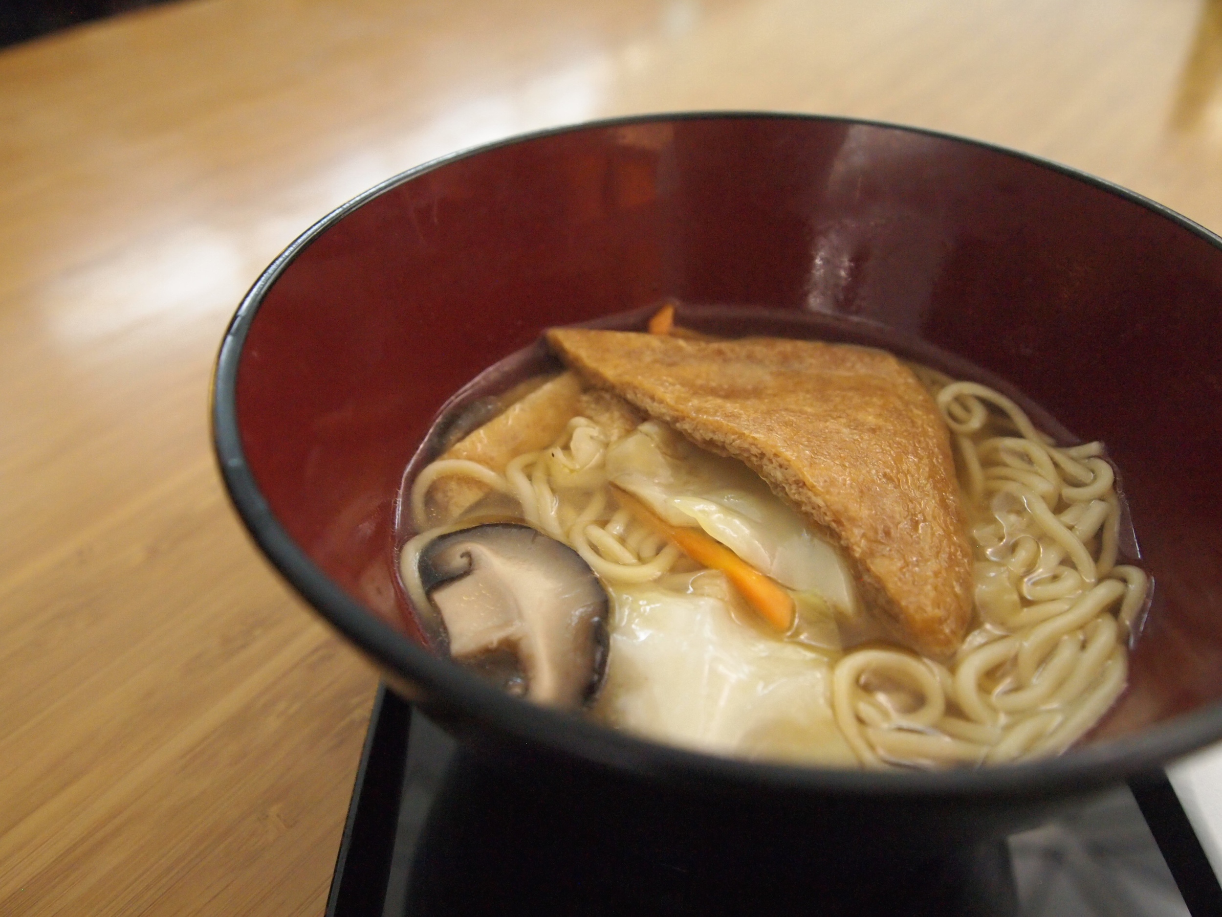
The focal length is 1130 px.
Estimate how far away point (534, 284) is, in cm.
24.5
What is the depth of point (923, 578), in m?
0.194
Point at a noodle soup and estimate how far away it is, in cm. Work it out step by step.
Pixel: (766, 586)
Opposite edges: (406, 537), (1133, 635)
Size in the image = sqrt((1133 - 406)^2 + (635 - 537)^2) = 734 px
Real size: about 13.0 cm
Depth = focal length * real size / size in the image = 1130 * 13.0 / 734 = 20.0 cm
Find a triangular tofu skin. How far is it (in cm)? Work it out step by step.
Pixel: (819, 454)
Opposite edges: (555, 329), (969, 564)
Size in the image = sqrt((969 - 555)^2 + (564 - 329)^2) = 476 px
Real size: about 9.0 cm
Depth = focal length * real size / size in the image = 1130 * 9.0 / 476 = 21.4 cm
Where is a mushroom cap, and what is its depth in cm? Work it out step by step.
Pixel: (519, 610)
Opposite edges: (439, 537), (600, 683)
Size in the image = sqrt((600 - 439)^2 + (683 - 537)^2) = 217 px
Real size: about 3.6 cm
Depth = focal length * real size / size in the image = 1130 * 3.6 / 217 = 18.7 cm
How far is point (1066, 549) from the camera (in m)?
0.212
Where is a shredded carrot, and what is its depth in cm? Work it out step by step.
Pixel: (721, 561)
Opposite edges: (616, 489), (792, 615)
Size in the image = sqrt((792 - 616)^2 + (615 - 489)^2) = 216 px
Real size: about 3.9 cm
Depth = focal length * real size / size in the image = 1130 * 3.9 / 216 = 20.4 cm
